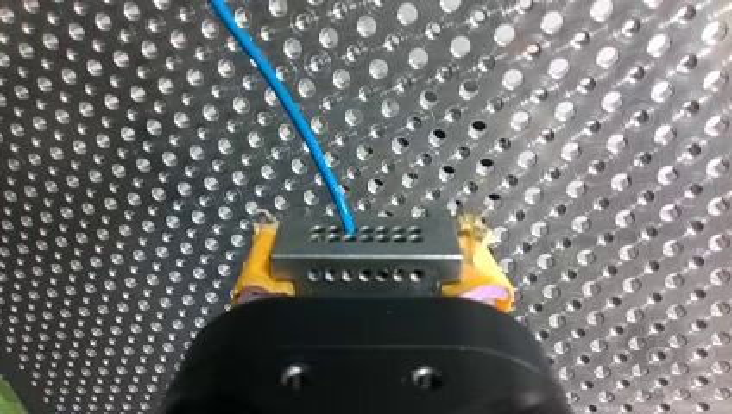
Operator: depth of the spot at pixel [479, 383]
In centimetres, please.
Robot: 7.4
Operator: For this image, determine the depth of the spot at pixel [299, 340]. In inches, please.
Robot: 3.2
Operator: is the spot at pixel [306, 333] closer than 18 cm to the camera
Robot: yes
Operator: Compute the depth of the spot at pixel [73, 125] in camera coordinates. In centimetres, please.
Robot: 31.6
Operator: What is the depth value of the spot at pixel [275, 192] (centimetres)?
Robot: 30.2
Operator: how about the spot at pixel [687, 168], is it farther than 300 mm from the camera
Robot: no
